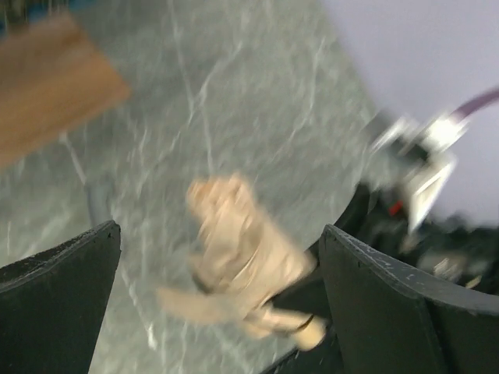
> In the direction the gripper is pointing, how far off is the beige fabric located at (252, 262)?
about 3 cm
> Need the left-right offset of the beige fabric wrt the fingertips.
right by 2 cm
